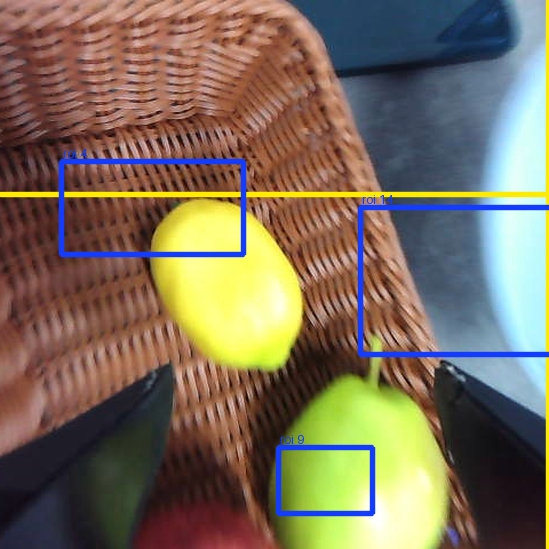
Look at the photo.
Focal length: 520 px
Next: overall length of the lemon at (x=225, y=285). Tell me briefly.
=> The length of the lemon at (x=225, y=285) is about 8.0 centimetres.
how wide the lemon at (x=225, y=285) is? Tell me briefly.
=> The lemon at (x=225, y=285) is roughly 5.2 centimetres across.
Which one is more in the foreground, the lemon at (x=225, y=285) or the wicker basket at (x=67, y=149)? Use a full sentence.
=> Comparing how far the lemon at (x=225, y=285) and the wicker basket at (x=67, y=149) are from the camera, the nearer is the lemon.
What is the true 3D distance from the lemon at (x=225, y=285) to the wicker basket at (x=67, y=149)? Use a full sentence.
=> The straight-line distance between the lemon at (x=225, y=285) and the wicker basket at (x=67, y=149) is 10.3 centimetres.
